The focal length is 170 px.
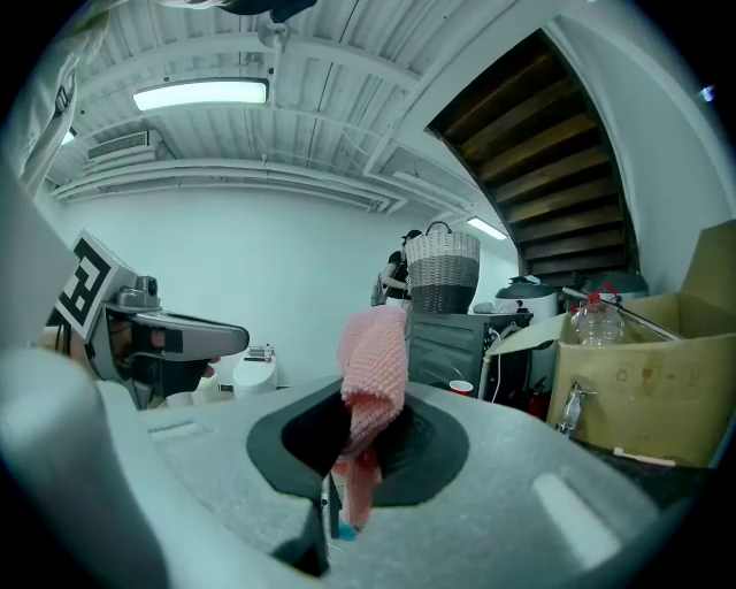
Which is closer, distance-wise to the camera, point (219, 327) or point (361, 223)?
point (219, 327)

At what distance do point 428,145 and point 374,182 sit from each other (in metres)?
0.78

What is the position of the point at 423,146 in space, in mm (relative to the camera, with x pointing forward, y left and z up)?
(1324, -552, 1355)

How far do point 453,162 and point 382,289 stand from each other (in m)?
1.54

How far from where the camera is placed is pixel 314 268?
2014 mm

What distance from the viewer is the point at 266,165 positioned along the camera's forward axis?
1421 millimetres

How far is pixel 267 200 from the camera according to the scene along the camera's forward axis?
1814mm

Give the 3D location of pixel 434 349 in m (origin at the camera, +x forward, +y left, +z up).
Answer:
(0.878, -0.372, -0.318)

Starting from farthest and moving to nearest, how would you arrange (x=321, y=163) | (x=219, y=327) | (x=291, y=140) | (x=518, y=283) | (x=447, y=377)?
(x=321, y=163)
(x=291, y=140)
(x=518, y=283)
(x=447, y=377)
(x=219, y=327)

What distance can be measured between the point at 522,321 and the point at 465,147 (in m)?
1.54

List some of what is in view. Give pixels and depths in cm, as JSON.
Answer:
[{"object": "cloth", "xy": [376, 366], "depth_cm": 7.2}]

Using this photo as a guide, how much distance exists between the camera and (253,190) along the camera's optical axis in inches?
68.74

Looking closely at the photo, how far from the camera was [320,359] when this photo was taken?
200.0cm

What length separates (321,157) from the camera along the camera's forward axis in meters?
1.75

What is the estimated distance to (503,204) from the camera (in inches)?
54.80

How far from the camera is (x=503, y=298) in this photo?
1.20 m

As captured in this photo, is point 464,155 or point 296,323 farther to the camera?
point 296,323

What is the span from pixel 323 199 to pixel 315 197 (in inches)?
4.25
